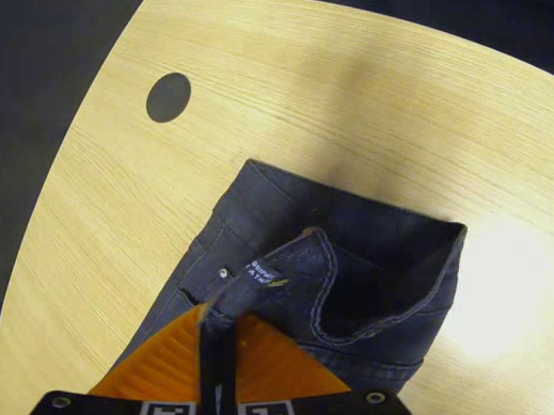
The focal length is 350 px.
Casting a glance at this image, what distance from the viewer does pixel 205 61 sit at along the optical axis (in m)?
0.272

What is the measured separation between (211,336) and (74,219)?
282mm

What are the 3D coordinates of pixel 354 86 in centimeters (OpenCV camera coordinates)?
(5.7, -9.2, 22.0)

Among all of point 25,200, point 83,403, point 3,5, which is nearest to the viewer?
point 83,403

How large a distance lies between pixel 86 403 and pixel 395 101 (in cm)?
23.4

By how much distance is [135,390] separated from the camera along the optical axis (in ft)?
0.255

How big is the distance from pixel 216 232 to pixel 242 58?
161 mm

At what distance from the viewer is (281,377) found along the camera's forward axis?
3.73 inches

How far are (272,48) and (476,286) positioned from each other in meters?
0.245

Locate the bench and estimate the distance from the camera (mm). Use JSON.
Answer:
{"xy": [358, 93], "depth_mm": 219}

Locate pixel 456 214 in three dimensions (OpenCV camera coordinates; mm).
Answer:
(110, 8, 190)

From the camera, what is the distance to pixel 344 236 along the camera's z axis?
20.9 cm

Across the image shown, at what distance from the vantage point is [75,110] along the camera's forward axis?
33.4 cm

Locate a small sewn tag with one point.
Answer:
(263, 271)

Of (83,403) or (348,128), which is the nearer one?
(83,403)

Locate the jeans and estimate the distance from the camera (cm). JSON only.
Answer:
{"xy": [379, 273], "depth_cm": 19.5}

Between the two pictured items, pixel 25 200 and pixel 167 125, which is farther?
pixel 25 200

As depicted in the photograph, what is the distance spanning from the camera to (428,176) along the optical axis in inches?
7.82

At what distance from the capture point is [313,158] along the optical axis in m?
0.228

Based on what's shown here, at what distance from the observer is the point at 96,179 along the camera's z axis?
31.1 centimetres
